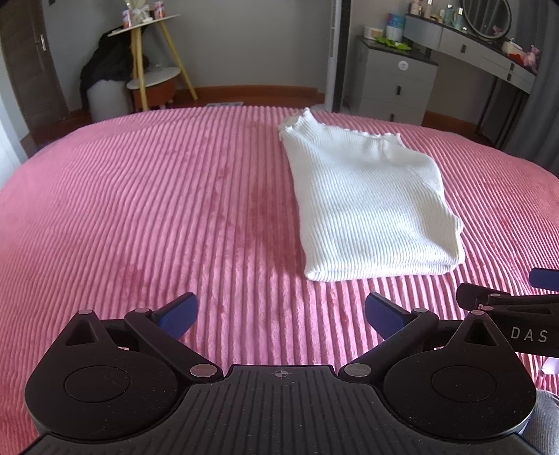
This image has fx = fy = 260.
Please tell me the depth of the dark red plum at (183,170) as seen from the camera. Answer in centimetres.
not in the image
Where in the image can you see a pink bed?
(146,209)
